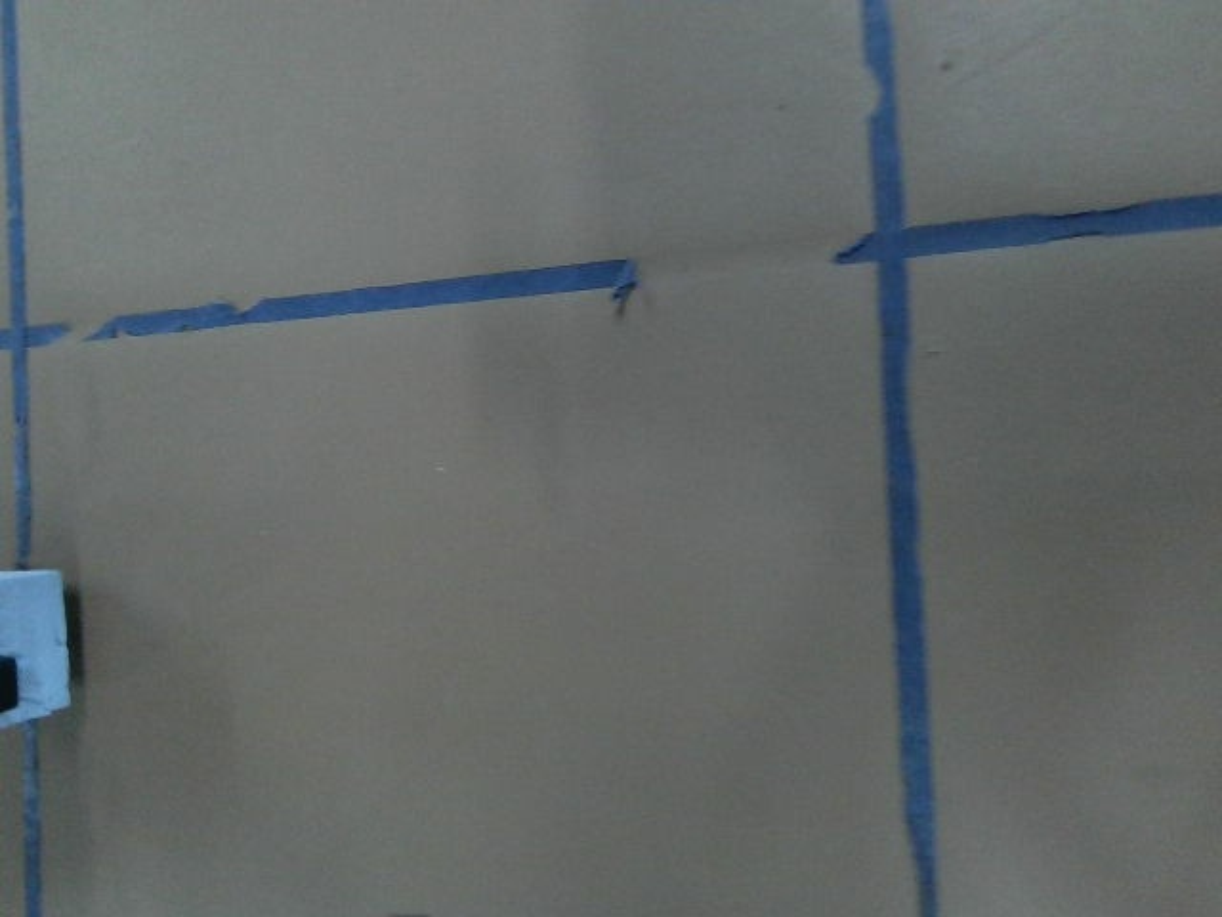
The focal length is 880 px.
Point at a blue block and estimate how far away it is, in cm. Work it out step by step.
Position in the image: (31, 593)
Endpoints: (35, 572), (35, 717)
Span in the image = 717 - 572 = 145 px
Real span: about 6.1 cm
Depth = focal length * real span / span in the image = 880 * 6.1 / 145 = 37.0 cm
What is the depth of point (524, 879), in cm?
33.5
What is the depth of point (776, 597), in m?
0.308
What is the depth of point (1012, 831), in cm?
28.4
